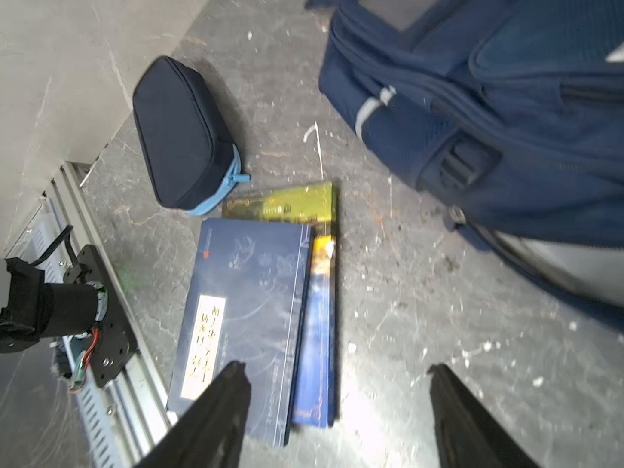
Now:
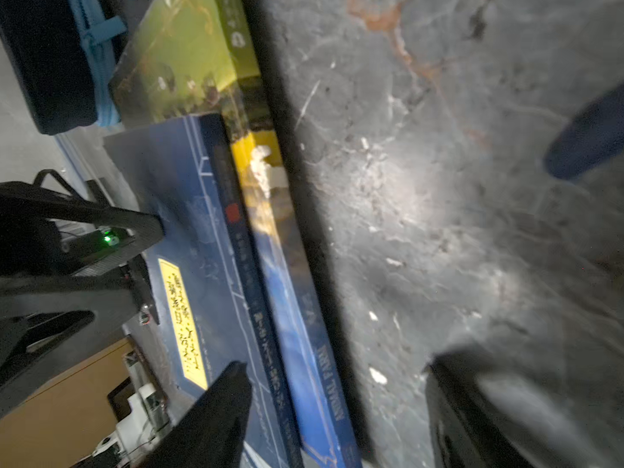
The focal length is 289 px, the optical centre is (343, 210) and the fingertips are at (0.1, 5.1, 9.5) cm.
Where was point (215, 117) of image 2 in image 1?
[313, 228]
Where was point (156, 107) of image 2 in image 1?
[266, 216]
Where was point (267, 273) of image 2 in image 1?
[311, 293]
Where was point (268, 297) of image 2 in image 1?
[308, 306]
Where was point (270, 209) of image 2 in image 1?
[329, 263]
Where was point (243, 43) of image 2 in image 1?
[332, 210]
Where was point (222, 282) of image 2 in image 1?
[287, 295]
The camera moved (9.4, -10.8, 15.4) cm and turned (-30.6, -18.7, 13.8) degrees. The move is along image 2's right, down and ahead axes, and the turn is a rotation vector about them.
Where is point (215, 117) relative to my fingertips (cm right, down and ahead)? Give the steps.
Same point in image 1: (313, 228)
Lens distortion: small
Without the rotation = (313, 228) rotated by (30.6, 18.7, -13.8) degrees = (397, 56)
Parallax in x = 397 - 215 = 182 px
Pixels from centre = 397 - 343 = 54 px
Depth = (focal length * move right - pixels from centre * move ahead) / parallax = (289 * 9.4 - 54 * 15.4) / 182 = (2716.6 - 831.6) / 182 = 1885 / 182 = 10.4 cm
Right of the camera: about -4.6 cm
Down from the camera: about -3.1 cm
From the fingertips = (right, down, depth) - fingertips = (-4.6, -3.1, 10.4) - (0.1, 5.1, 9.5) = (-4.7, -8.2, 0.9) cm
Between the fingers? no
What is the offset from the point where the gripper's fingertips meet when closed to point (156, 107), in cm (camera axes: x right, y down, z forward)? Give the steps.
Same point in image 1: (266, 216)
Lens distortion: small
Without the rotation = (266, 216) rotated by (30.6, 18.7, -13.8) degrees = (343, 59)
Parallax in x = 343 - 156 = 187 px
Pixels from centre = 343 - 343 = 0 px
Depth = (focal length * move right - pixels from centre * move ahead) / parallax = (289 * 9.4 - 0 * 15.4) / 187 = (2716.6 - 0) / 187 = 2716.6 / 187 = 14.5 cm
Right of the camera: about -9.4 cm
Down from the camera: about -4.8 cm
From the fingertips = (right, down, depth) - fingertips = (-9.4, -4.8, 14.5) - (0.1, 5.1, 9.5) = (-9.5, -9.9, 5.0) cm
Between the fingers? no
